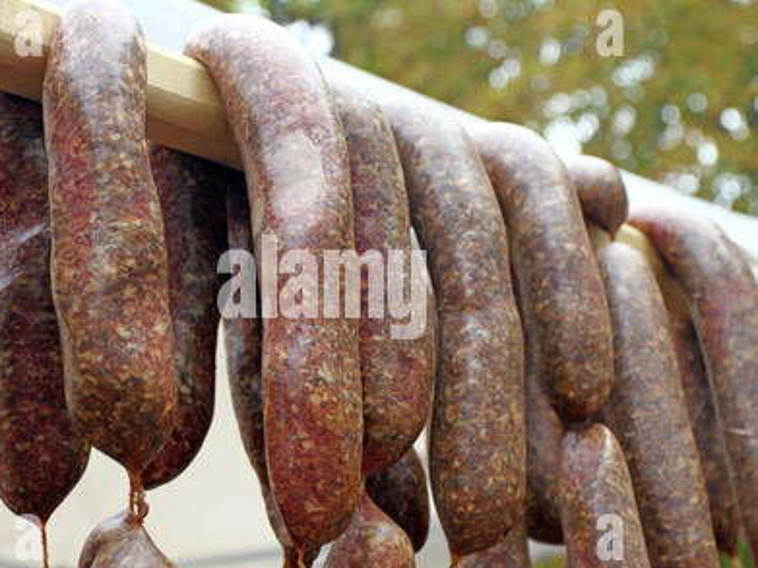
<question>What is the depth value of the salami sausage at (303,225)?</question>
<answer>28.3 in</answer>
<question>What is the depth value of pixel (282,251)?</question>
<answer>28.1 in</answer>
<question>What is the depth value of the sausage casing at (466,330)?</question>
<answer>32.3 in</answer>
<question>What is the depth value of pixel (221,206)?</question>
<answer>33.4 in</answer>
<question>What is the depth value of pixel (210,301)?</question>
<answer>31.9 in</answer>
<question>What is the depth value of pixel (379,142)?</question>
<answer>31.9 in</answer>
